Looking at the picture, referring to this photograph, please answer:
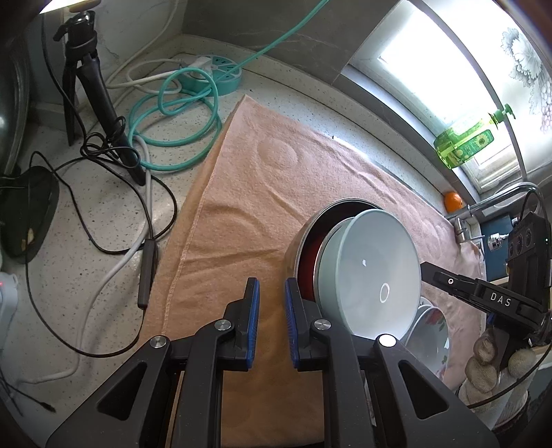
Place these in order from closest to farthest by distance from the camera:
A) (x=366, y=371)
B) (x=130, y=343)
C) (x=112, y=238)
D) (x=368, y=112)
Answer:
(x=366, y=371) → (x=130, y=343) → (x=112, y=238) → (x=368, y=112)

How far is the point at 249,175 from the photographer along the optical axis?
229 millimetres

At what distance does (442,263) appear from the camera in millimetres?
335

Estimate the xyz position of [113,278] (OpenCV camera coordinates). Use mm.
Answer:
(-167, 53, 173)

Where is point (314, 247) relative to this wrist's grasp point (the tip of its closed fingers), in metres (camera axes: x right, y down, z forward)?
(0.031, -0.021, 0.020)

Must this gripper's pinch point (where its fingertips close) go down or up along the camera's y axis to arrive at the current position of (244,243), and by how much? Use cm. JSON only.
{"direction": "up", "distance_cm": 2.1}

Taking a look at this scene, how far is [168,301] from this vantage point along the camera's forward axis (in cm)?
16.0

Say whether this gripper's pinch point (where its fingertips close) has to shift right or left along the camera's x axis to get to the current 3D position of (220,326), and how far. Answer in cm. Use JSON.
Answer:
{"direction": "left", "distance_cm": 2.1}

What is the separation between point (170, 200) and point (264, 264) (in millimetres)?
130

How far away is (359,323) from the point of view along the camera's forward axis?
13.6cm

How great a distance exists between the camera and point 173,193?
0.745 ft

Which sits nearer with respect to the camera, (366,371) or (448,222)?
(366,371)

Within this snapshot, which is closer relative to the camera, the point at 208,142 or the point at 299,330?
the point at 299,330

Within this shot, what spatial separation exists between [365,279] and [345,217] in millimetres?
52

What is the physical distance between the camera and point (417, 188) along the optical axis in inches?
17.68

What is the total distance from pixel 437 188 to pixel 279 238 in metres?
0.60

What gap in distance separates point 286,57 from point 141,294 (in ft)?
1.53

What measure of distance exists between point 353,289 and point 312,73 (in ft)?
1.40

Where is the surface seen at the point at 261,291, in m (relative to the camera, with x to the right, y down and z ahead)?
(-0.010, 0.059, 0.196)

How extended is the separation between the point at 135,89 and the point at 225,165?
25.6 cm

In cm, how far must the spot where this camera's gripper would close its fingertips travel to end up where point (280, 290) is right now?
7.7

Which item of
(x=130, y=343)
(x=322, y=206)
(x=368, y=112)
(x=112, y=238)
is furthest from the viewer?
(x=368, y=112)

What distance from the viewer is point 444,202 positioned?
50.8 cm

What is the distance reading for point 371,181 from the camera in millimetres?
310

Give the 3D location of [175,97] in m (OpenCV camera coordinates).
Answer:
(-0.158, -0.214, 0.270)

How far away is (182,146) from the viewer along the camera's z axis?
9.84 inches

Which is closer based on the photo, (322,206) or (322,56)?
(322,206)
